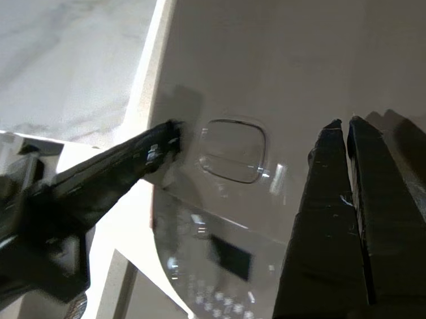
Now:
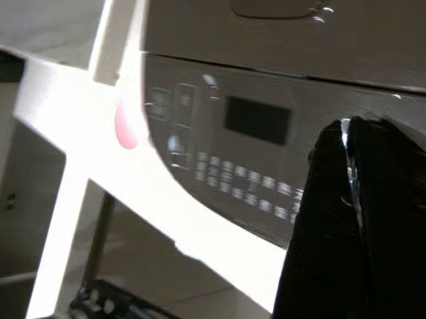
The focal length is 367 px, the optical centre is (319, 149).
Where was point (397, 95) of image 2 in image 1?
hidden
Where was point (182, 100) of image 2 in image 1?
[178, 230]
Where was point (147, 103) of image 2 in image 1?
[154, 227]
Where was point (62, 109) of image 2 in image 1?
hidden
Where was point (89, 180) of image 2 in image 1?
[114, 250]
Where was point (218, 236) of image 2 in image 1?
hidden
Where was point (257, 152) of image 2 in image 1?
[230, 284]
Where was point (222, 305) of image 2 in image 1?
out of view
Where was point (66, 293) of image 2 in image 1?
out of view
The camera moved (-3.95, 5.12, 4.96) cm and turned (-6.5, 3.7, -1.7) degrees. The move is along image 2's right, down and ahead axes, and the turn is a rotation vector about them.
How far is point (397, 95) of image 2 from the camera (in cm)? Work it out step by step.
Match in image 1: hidden, so can't triangulate
Depth ≈ 12.7 cm
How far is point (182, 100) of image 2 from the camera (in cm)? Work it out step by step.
Match in image 1: (178, 230)
Lens distortion: small
Corrected for the turn = (178, 230) rotated by (6.5, -3.7, 1.7) degrees = (151, 184)
Shift in y = 184 − 100 = 84 px
Pixels from centre = 184 − 149 = 35 px
Depth = (focal length × move down − pixels from centre × move ahead) ÷ shift = (367 × 5.12 − 35 × 4.96) ÷ 84 = (1879.04 − 173.6) ÷ 84 = 1705.44 ÷ 84 = 20.3 cm
